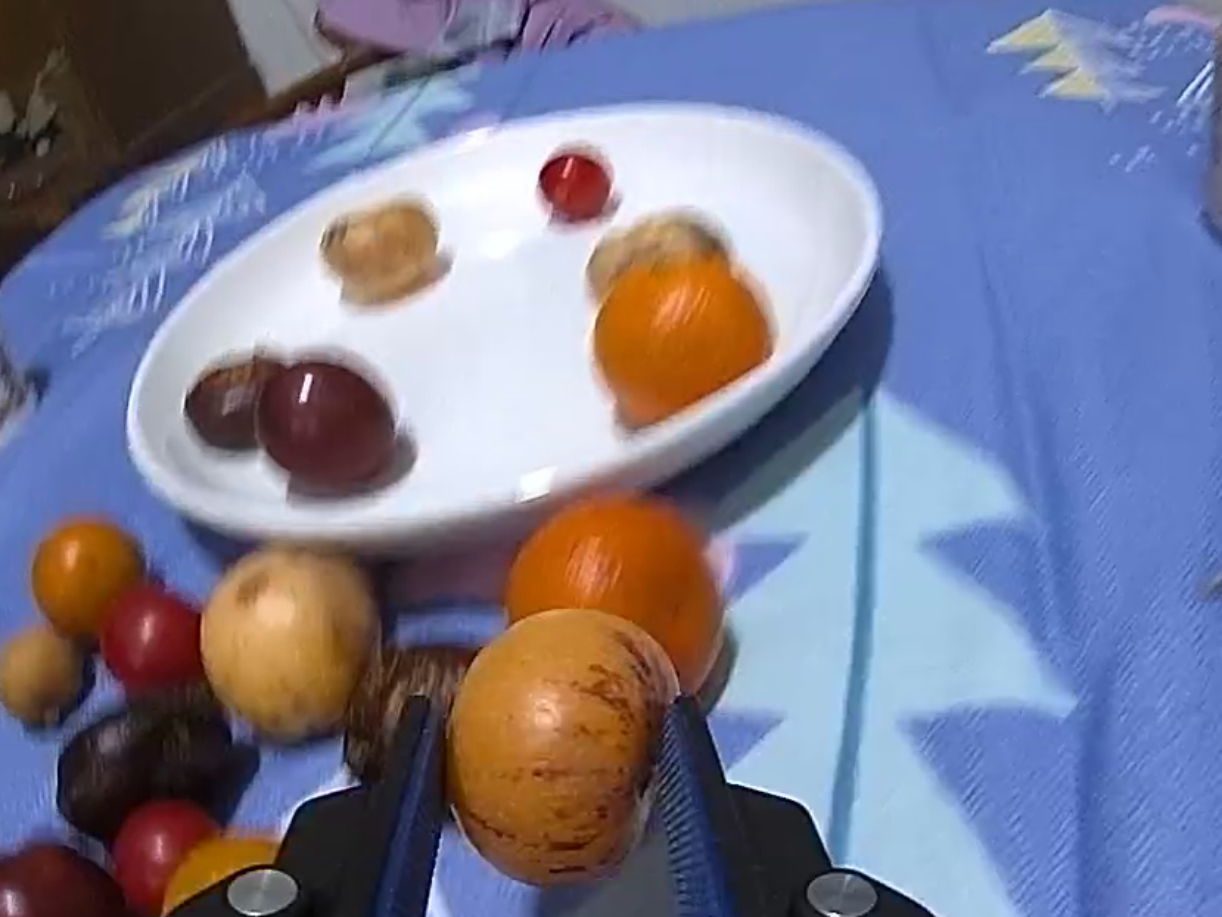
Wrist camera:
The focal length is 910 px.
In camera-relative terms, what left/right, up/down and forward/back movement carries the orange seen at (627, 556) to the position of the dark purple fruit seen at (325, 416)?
Left 75 millimeters, up 33 millimeters and forward 68 millimeters.
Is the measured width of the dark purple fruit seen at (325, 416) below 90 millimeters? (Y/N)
Y.
